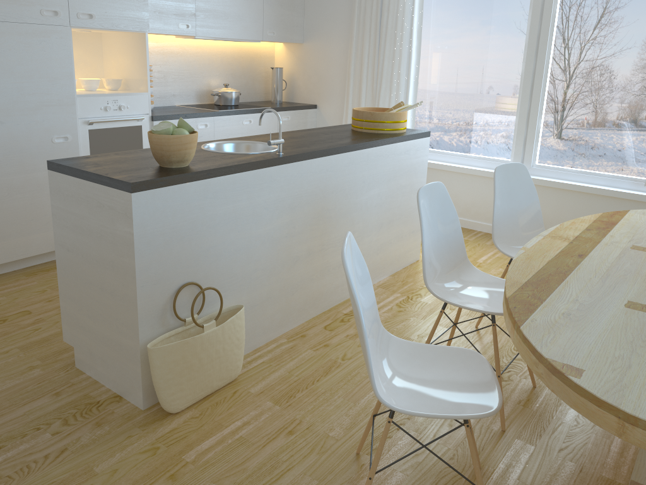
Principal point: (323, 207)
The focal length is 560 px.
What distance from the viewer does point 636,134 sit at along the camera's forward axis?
13.5 ft

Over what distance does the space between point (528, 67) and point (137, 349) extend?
12.1ft

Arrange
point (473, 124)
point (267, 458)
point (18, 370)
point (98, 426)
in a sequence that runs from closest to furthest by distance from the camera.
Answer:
point (267, 458), point (98, 426), point (18, 370), point (473, 124)

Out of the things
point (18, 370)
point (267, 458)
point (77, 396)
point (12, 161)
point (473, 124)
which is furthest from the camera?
point (473, 124)

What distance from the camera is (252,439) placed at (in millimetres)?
2132

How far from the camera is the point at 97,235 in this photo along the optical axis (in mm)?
2241

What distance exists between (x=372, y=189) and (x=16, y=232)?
88.8 inches

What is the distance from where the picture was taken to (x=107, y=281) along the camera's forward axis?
89.0 inches

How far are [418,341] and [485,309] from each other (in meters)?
0.78

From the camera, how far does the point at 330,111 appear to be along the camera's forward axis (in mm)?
5644

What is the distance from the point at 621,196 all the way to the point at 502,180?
65.8 inches

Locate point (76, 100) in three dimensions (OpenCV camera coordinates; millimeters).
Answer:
(-1636, -705, 3698)

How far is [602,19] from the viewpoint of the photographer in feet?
13.5

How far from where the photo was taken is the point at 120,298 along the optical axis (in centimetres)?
222

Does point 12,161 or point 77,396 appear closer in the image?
point 77,396

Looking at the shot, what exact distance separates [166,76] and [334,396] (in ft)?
11.4

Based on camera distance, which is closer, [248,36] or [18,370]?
[18,370]

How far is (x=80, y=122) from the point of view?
3.75m

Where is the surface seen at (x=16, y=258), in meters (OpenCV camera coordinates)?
(-1.95, 0.33, 3.56)

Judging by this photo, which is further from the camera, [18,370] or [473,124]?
[473,124]

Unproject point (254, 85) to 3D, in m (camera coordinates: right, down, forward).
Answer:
(-0.71, -1.26, 5.79)

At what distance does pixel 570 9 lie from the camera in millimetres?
4233

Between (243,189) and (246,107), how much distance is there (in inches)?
109
